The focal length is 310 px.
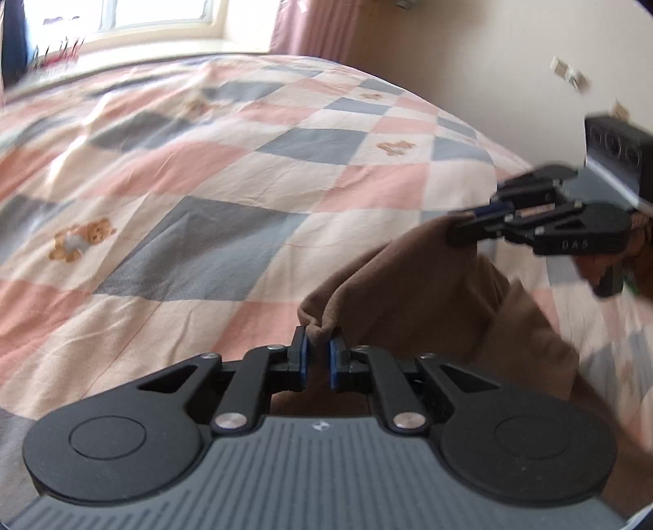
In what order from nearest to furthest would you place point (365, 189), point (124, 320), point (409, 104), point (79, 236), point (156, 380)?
1. point (156, 380)
2. point (124, 320)
3. point (79, 236)
4. point (365, 189)
5. point (409, 104)

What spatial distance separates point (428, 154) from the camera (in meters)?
0.487

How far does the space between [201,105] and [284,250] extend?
41.1 centimetres

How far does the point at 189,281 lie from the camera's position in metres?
0.247

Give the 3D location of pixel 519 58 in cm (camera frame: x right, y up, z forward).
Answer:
(109.2, 111.2, 113.1)

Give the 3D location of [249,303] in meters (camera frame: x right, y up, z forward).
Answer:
(-0.059, -0.035, 0.245)

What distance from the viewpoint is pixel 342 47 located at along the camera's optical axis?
1565 millimetres

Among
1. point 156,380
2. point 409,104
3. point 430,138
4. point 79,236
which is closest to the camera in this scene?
point 156,380

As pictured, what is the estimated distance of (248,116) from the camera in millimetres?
509

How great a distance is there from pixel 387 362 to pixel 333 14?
1.910m

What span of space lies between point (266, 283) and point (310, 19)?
5.542ft

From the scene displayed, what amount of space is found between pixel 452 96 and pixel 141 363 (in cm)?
197.8

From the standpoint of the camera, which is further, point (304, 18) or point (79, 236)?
point (304, 18)

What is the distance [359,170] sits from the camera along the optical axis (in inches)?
17.35

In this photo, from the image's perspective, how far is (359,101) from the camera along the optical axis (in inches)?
28.03

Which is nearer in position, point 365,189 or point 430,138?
point 365,189

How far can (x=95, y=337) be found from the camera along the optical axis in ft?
0.604

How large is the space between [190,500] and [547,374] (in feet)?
1.078

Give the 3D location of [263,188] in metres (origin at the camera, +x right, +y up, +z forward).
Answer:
(-0.068, 0.085, 0.353)

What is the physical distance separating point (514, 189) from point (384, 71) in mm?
2048

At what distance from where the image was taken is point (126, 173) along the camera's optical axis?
0.309 m

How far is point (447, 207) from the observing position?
0.384m

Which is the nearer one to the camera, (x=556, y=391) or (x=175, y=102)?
(x=556, y=391)
